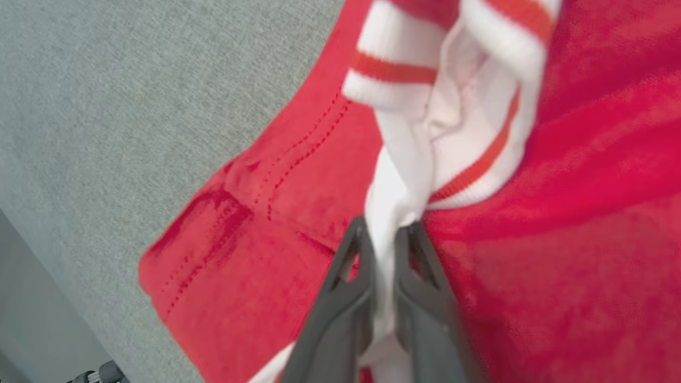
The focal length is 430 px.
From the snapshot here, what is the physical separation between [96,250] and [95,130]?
0.189 feet

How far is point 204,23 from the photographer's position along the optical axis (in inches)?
7.04

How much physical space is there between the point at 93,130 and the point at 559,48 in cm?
20.5

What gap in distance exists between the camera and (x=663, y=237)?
9.1cm

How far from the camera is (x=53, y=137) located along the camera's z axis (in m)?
0.229

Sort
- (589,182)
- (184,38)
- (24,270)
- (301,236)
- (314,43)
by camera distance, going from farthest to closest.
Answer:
1. (24,270)
2. (184,38)
3. (314,43)
4. (301,236)
5. (589,182)

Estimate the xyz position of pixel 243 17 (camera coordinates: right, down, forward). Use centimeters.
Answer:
(-3.8, -6.8, 16.9)

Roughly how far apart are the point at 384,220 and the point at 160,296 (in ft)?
0.285

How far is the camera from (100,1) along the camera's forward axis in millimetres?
214

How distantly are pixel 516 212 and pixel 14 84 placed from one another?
282 mm

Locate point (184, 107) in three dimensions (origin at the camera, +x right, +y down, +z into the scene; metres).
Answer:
(-0.064, -0.035, 0.180)

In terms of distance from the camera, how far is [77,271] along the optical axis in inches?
8.81

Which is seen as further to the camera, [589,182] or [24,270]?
[24,270]

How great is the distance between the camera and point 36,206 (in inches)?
9.47

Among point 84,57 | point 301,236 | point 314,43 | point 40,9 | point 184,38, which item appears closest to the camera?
point 301,236

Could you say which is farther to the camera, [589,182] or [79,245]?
[79,245]

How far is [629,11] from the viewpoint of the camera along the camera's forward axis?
0.290 ft

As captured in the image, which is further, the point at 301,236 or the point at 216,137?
the point at 216,137

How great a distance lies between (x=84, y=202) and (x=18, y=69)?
0.101 metres

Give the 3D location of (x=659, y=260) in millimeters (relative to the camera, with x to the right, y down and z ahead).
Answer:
(71, 15, 90)

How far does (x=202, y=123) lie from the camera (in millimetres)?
175

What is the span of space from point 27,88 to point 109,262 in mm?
119

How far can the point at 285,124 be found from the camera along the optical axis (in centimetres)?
13.9
